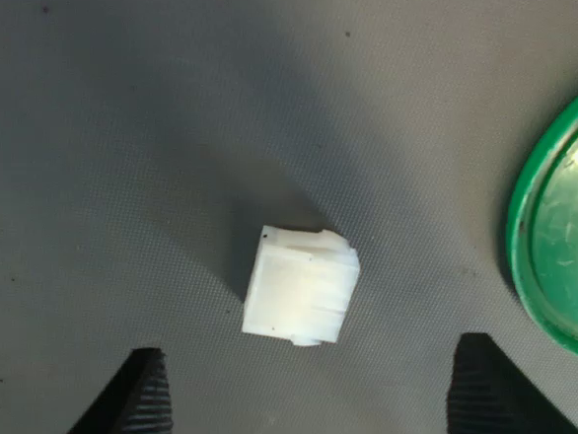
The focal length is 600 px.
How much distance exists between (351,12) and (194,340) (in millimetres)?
93

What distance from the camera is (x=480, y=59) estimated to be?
13.3 cm

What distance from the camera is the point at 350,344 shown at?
0.541ft

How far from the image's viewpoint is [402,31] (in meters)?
0.129

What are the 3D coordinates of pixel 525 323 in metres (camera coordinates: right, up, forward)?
(0.064, -0.029, 0.164)

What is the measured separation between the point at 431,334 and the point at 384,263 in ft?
0.088

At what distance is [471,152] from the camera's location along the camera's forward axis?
0.466ft

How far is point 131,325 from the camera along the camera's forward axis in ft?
0.524

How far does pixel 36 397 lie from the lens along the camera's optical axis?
16.9cm

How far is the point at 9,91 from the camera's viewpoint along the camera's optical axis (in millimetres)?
132

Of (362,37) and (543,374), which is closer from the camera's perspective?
(362,37)

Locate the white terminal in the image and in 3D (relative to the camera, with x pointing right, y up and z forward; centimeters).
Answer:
(299,286), at (0.2, -1.7, 14.3)

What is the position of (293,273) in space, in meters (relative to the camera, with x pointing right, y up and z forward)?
(0.001, -0.013, 0.141)

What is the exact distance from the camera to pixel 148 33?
128 millimetres

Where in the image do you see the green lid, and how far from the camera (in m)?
[518, 244], 0.149 m

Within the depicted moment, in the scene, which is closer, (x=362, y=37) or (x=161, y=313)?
(x=362, y=37)

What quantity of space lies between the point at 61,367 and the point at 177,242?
5.2cm

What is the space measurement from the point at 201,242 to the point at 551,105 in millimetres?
88
